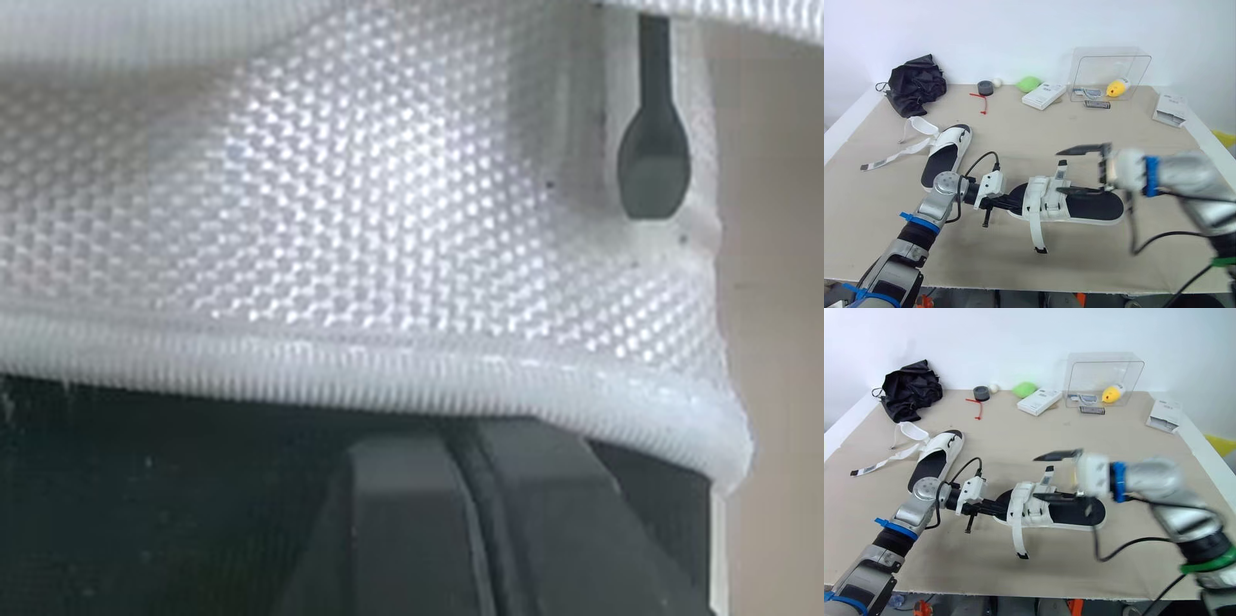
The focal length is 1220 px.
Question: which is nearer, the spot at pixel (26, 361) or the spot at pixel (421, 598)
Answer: the spot at pixel (421, 598)

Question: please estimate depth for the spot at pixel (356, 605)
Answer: 6.3 centimetres

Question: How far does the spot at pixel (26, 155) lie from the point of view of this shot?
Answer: 10.0 centimetres

